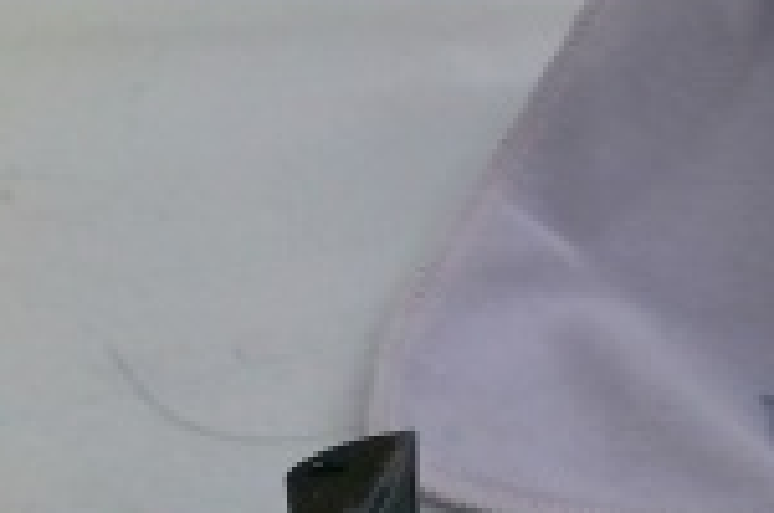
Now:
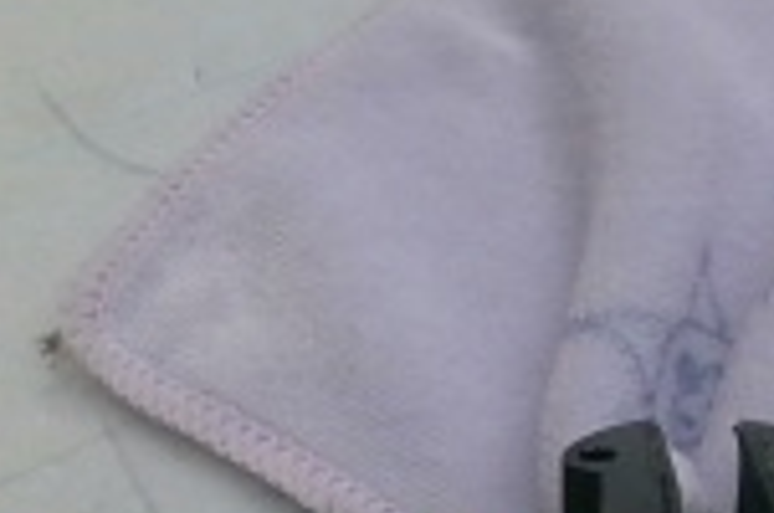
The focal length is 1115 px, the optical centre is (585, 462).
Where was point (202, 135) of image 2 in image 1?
[242, 405]
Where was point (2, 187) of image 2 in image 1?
[76, 425]
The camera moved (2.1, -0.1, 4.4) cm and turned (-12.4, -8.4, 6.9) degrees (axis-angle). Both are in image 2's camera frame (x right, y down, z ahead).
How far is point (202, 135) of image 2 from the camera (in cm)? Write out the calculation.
Same point in image 1: (242, 405)
Lens distortion: small
Without the rotation = (242, 405) rotated by (12.4, 8.4, -6.9) degrees = (388, 195)
Disparity in x = 388 - 202 = 186 px
Pixels from centre = 388 - 585 = -197 px
Depth = (focal length · move right - pixels from centre · move ahead) / disparity = (1115 · 2.1 - (-197) · 4.4) / 186 = (2341.5 - (-866.8)) / 186 = 3208.3 / 186 = 17.2 cm
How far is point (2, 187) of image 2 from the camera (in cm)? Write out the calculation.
Same point in image 1: (76, 425)
Lens distortion: small
Without the rotation = (76, 425) rotated by (12.4, 8.4, -6.9) degrees = (238, 238)
Disparity in x = 238 - 2 = 236 px
Pixels from centre = 238 - 585 = -347 px
Depth = (focal length · move right - pixels from centre · move ahead) / disparity = (1115 · 2.1 - (-347) · 4.4) / 236 = (2341.5 - (-1526.8)) / 236 = 3868.3 / 236 = 16.4 cm
